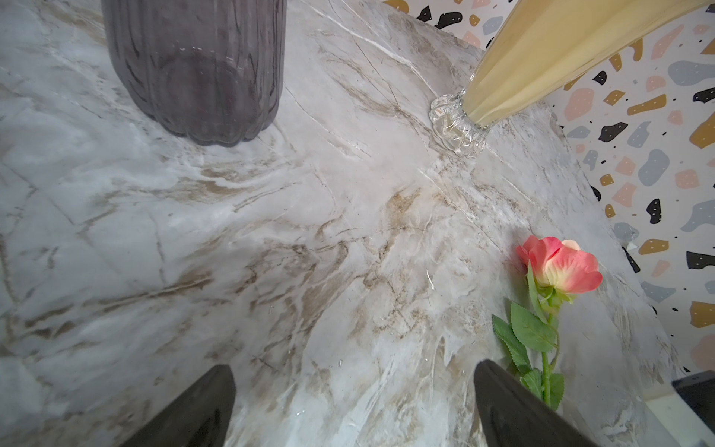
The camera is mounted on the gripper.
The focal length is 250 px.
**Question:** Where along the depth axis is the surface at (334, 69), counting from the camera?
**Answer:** 28.1 cm

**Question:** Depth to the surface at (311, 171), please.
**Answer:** 21.9 cm

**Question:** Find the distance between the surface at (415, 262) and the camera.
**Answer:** 23.5 cm

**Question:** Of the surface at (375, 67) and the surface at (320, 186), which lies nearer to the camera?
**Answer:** The surface at (320, 186)

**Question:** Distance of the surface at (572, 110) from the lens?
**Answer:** 58.6 cm

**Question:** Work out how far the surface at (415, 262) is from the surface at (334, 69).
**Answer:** 21.7 cm

